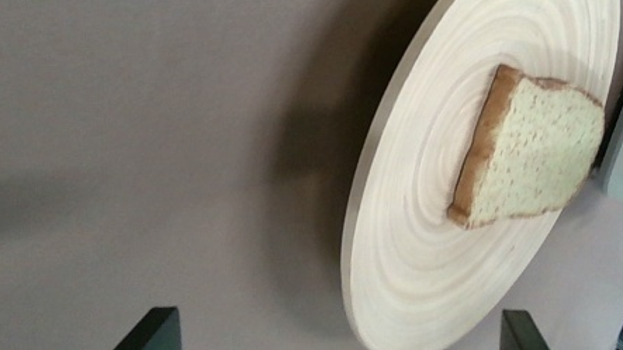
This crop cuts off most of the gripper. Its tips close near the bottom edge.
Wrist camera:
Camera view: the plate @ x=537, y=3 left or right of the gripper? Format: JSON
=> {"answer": "right"}
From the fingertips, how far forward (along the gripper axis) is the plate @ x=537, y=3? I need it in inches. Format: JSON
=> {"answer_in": 7.4}
